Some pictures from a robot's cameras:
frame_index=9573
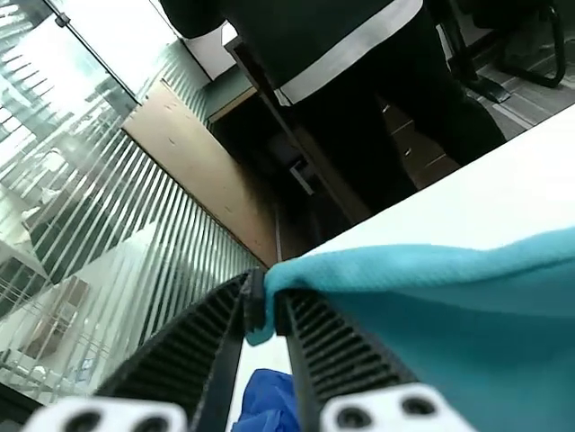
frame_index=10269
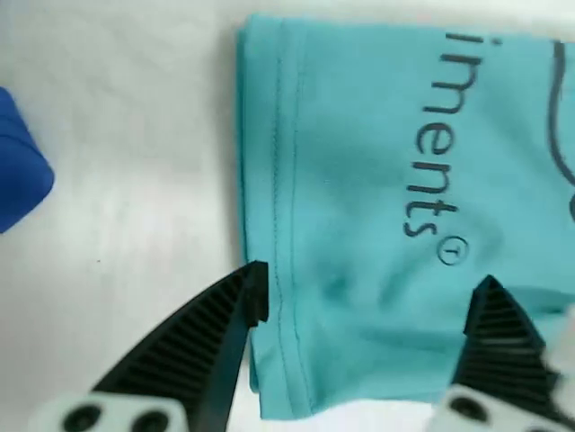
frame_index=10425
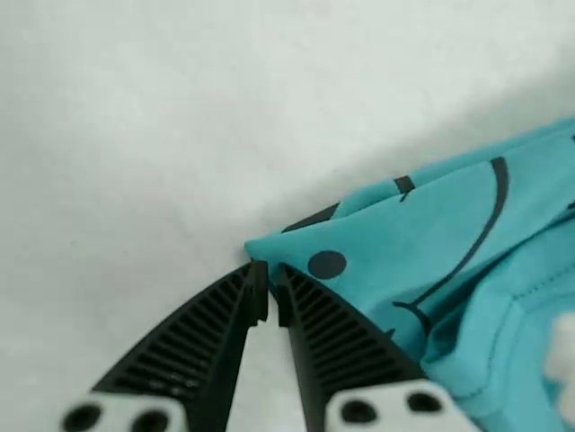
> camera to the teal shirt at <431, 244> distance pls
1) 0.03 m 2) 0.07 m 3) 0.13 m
3
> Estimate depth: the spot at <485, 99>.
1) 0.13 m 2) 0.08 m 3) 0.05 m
1
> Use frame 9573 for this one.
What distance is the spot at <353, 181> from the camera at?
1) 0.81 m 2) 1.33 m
2
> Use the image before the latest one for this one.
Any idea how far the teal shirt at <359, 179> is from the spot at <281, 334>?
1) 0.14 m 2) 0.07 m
2
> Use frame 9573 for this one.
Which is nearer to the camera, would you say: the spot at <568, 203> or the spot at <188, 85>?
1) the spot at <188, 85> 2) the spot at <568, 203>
2
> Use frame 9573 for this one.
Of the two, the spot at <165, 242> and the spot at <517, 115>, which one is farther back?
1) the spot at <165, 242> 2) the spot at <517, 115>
2
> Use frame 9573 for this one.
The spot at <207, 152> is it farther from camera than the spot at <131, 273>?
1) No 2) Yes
2
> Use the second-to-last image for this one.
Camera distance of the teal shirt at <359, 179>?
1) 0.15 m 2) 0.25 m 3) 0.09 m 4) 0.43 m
1
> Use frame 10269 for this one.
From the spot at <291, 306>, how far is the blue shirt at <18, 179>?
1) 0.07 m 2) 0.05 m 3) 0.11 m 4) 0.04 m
3
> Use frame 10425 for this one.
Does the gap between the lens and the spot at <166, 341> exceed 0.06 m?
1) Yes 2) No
1
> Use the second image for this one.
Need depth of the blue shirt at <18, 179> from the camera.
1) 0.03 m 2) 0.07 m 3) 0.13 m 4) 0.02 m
3
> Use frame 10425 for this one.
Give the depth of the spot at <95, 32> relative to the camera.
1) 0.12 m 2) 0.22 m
1
